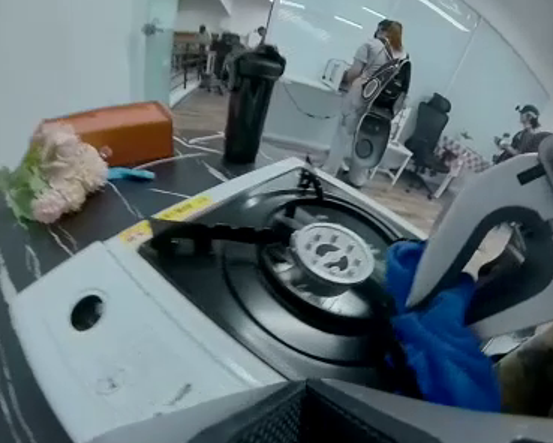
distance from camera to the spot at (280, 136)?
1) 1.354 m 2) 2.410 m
2
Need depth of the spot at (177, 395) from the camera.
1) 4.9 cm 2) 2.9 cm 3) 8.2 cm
3
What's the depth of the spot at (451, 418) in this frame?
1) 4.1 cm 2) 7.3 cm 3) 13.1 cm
1
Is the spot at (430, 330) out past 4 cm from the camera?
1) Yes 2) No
1
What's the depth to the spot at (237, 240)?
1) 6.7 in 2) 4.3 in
1
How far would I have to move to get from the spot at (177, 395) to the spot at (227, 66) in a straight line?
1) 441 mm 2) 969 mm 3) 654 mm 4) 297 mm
1
